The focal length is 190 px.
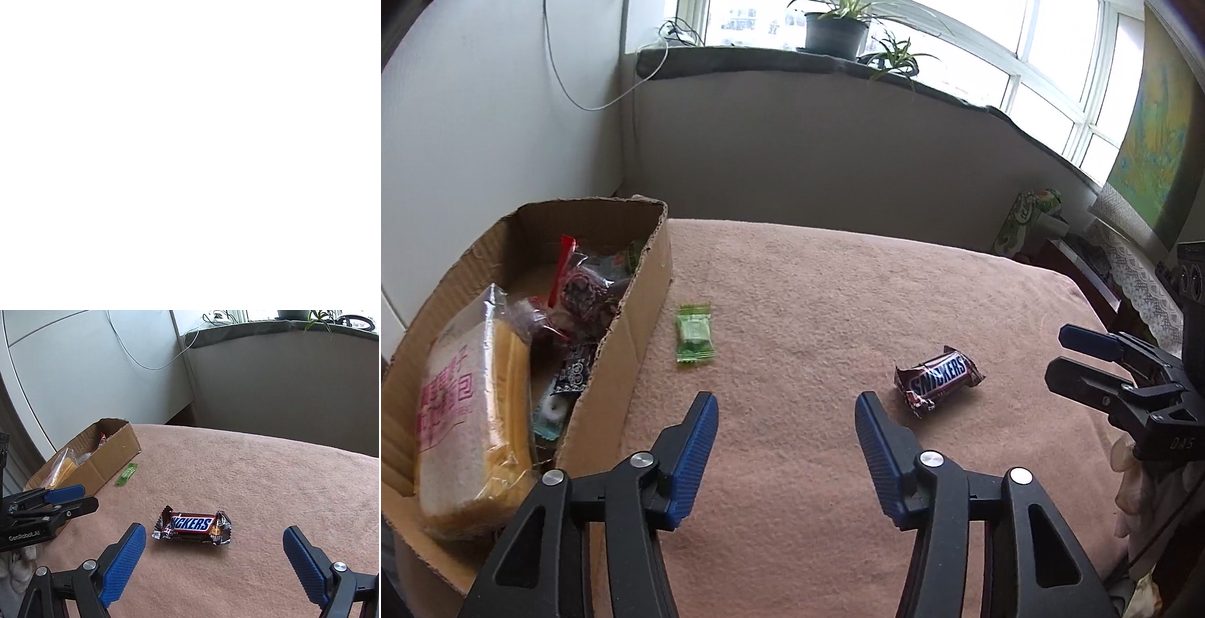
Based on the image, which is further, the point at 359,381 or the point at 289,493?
the point at 359,381

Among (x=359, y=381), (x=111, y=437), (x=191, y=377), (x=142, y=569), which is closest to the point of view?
(x=142, y=569)

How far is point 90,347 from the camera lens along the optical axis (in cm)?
41.9

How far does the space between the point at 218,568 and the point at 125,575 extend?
0.106m

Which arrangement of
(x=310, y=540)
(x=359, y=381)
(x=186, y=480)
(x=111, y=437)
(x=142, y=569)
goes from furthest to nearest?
(x=359, y=381)
(x=111, y=437)
(x=186, y=480)
(x=142, y=569)
(x=310, y=540)

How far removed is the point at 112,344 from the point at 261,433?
663 millimetres

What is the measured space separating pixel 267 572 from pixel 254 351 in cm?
65.8

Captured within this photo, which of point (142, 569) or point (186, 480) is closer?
point (142, 569)

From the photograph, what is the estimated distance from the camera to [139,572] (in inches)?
6.76

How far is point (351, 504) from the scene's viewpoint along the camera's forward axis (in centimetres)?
15.0

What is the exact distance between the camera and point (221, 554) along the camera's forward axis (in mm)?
167

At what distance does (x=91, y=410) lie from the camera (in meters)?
0.485

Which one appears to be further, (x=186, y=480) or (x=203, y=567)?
(x=186, y=480)

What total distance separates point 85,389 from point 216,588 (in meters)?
0.552

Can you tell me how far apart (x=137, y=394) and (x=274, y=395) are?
1.600 ft

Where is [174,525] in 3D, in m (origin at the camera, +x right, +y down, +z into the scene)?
(-0.017, 0.063, 0.188)

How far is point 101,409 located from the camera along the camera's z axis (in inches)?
20.19

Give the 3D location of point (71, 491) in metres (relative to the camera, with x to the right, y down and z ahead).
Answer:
(-0.156, 0.033, 0.213)

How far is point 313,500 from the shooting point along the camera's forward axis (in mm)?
174

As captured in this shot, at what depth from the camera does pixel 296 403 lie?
0.580 metres

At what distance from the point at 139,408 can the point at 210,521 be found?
1.801 ft

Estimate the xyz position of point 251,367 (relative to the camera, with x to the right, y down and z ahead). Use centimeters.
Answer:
(21.4, -35.2, 59.4)

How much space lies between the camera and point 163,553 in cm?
18.5
